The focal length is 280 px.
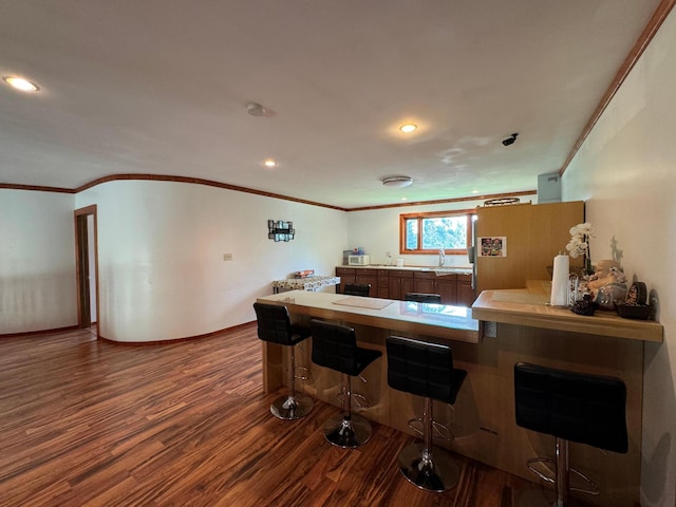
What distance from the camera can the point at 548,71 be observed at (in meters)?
1.65

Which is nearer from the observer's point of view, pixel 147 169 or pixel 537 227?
pixel 537 227

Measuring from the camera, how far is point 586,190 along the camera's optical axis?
2453 millimetres

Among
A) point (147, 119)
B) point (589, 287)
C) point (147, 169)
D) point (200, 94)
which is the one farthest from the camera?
point (147, 169)

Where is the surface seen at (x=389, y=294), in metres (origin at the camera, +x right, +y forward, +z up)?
(1.20, 6.50, -0.95)

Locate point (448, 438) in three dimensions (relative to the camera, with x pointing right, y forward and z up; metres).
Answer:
(0.79, 1.98, -1.32)

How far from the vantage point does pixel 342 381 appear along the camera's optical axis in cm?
222

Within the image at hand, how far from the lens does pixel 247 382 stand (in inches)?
119

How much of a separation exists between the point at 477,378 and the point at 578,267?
1.46 meters

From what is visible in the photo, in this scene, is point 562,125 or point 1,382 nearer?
point 562,125

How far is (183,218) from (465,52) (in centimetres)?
415

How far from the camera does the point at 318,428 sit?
2.26 m

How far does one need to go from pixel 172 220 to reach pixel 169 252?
496 millimetres

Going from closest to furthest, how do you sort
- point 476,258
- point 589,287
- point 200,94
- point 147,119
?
point 589,287, point 200,94, point 147,119, point 476,258

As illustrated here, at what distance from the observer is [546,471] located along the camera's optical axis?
5.52ft

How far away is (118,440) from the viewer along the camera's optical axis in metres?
2.13

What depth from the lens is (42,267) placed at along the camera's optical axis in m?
4.79

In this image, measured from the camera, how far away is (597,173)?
2162 millimetres

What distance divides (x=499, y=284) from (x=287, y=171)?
2923mm

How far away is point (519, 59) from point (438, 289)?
482 cm

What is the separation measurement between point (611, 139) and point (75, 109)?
381 centimetres

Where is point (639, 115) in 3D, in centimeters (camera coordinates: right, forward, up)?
(158, 145, 72)
